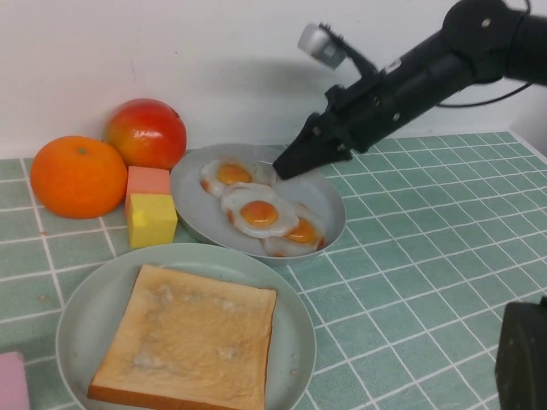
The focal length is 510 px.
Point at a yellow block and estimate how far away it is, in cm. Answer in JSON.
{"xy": [153, 217], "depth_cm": 44.1}
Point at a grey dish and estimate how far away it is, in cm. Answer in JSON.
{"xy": [307, 189], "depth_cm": 58.7}
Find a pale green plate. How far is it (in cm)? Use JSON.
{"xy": [98, 302], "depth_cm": 39.2}
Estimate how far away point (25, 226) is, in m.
0.431
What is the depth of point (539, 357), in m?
0.093
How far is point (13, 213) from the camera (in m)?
0.438
